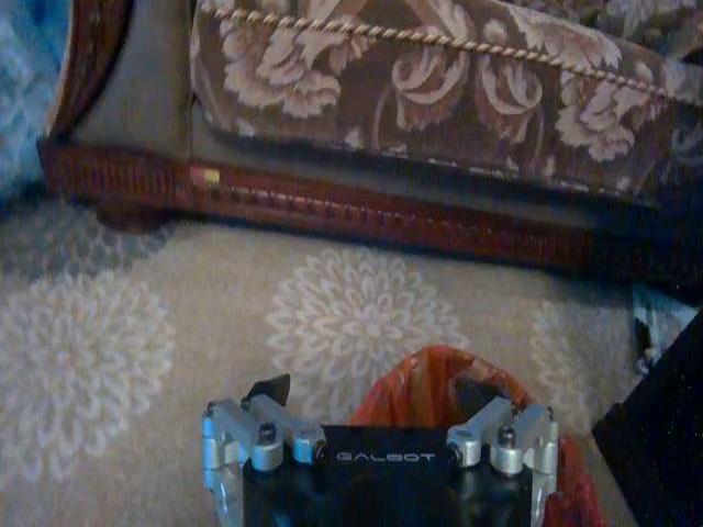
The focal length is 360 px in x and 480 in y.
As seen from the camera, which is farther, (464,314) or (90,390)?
(464,314)

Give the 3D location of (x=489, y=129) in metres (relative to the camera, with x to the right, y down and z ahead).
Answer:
(0.246, -0.194, 0.666)

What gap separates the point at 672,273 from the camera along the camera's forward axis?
1016 mm

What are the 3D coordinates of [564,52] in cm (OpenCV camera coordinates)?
(38.1, -29.8, 65.6)

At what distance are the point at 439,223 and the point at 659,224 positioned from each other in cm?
59.5

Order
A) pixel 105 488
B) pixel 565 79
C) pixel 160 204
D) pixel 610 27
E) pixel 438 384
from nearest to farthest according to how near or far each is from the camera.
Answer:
pixel 438 384, pixel 105 488, pixel 565 79, pixel 160 204, pixel 610 27

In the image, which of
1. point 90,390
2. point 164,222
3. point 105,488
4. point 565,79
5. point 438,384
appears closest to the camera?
point 438,384

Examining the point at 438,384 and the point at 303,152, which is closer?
the point at 438,384

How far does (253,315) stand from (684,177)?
3.107 ft

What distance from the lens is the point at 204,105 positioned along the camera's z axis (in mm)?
610

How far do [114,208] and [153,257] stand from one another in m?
0.115

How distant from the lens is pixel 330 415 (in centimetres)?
63.1

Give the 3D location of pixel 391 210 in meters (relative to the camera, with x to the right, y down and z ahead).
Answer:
(0.079, -0.098, 0.821)

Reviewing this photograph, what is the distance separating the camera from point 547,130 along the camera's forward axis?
2.238ft

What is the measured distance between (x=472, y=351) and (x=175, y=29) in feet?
2.453

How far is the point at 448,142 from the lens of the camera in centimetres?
66.5

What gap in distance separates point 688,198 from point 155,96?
1.125 meters

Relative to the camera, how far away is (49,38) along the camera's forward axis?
74.3cm

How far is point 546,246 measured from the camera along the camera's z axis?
91.8cm

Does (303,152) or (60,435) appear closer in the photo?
(60,435)

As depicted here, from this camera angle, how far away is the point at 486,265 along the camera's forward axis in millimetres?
1021

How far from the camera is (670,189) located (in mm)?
777

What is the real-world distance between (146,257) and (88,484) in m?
0.372
